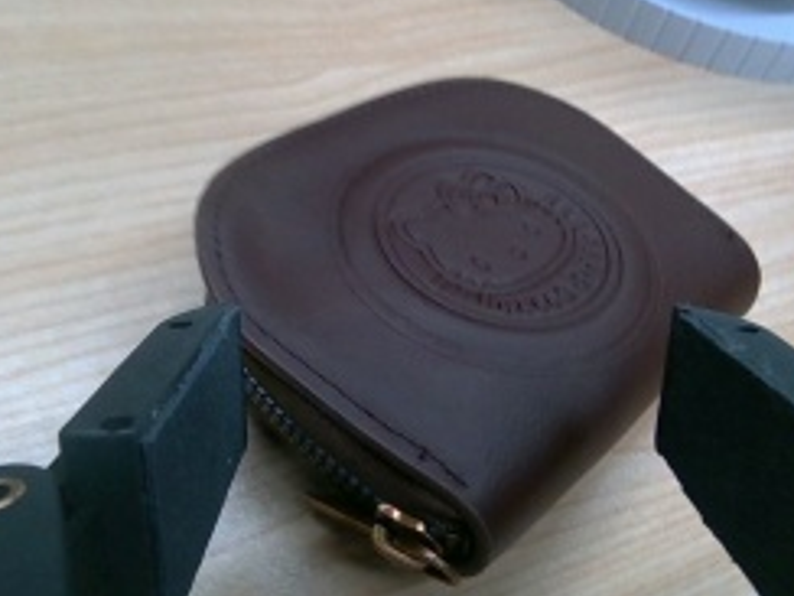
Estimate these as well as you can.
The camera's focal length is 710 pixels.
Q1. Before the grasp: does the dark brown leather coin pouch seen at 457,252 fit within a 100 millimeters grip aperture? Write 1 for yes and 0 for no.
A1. 1

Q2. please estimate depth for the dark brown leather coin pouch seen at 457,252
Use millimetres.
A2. 134

